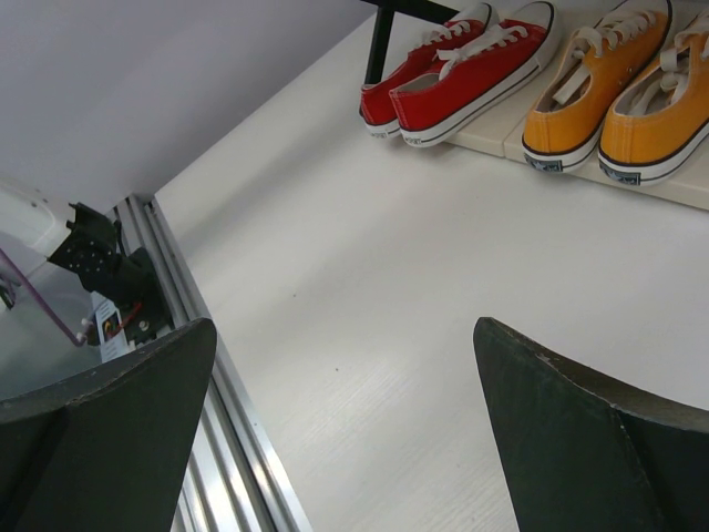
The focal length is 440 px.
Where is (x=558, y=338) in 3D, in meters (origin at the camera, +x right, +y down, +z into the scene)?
(0.174, 0.059, 0.367)

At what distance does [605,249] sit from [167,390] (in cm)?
39.8

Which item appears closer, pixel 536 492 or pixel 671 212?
pixel 536 492

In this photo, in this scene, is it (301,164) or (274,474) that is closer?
(274,474)

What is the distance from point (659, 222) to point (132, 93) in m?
0.826

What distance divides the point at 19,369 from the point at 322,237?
55.7 centimetres

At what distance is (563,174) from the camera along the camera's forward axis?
0.457 meters

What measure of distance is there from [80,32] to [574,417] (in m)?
0.880

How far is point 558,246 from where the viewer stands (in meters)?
0.414

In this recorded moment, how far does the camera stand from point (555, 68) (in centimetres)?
51.8

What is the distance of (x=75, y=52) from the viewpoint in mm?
703

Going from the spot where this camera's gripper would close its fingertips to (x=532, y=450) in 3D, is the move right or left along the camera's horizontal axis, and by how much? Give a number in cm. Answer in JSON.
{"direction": "right", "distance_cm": 4.6}

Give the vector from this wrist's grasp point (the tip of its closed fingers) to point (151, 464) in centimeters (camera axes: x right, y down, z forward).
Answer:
(-4.4, 2.6, -4.8)

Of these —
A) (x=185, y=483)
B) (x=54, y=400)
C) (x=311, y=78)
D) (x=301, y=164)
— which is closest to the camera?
(x=54, y=400)

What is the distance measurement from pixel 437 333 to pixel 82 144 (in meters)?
0.737

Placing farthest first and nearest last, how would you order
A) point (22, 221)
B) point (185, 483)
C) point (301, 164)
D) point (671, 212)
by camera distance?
point (301, 164)
point (22, 221)
point (185, 483)
point (671, 212)

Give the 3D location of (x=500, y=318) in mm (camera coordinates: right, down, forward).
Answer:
(134, 45, 399)

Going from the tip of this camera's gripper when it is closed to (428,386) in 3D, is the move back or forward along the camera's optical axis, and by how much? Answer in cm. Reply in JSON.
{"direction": "forward", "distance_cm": 24.4}

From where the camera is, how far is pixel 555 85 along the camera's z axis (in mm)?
419

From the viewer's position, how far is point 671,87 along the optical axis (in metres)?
0.360

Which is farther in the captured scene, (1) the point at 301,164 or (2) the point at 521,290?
(1) the point at 301,164

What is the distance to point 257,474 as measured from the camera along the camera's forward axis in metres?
0.417

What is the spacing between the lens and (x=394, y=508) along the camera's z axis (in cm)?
34.9

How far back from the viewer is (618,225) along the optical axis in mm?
399

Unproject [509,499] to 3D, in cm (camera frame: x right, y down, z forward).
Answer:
(11.5, 17.0, 31.8)

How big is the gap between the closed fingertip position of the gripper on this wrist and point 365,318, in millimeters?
317

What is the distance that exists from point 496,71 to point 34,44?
2.295 feet
